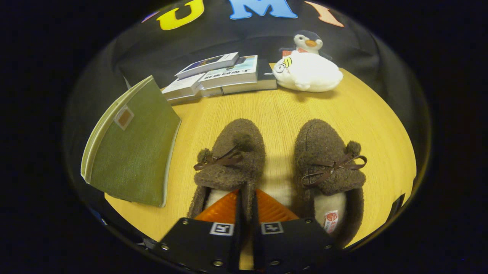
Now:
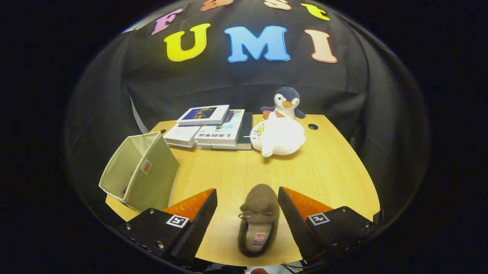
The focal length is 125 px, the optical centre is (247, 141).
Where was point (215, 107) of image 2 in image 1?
[221, 56]
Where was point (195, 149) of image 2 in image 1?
[201, 99]
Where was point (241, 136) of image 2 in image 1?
[261, 73]
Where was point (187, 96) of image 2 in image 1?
[186, 56]
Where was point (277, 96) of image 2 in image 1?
[297, 36]
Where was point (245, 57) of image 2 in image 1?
[249, 14]
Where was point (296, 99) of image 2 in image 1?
[319, 40]
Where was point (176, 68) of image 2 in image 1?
[171, 35]
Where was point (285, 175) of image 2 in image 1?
[331, 116]
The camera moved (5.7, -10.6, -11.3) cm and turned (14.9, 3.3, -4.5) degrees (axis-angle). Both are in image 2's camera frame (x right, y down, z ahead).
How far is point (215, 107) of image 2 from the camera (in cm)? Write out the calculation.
Same point in image 1: (221, 56)
Lens distortion: too large to triangulate
Depth by eye ≈ 60.6 cm
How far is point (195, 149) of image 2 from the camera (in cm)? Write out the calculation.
Same point in image 1: (201, 99)
Lens distortion: too large to triangulate
Depth by eye ≈ 48.9 cm
